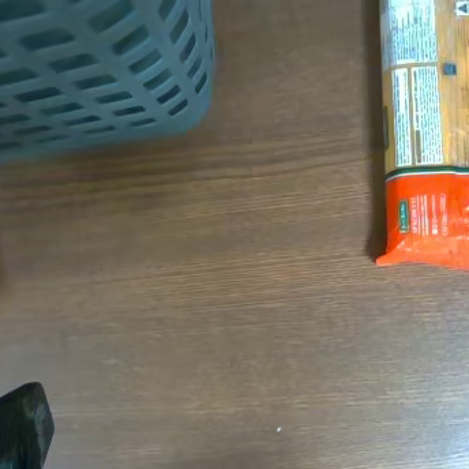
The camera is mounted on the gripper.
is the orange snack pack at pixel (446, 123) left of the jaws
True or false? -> False.
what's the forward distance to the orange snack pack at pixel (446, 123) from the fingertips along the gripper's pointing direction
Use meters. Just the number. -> 0.251
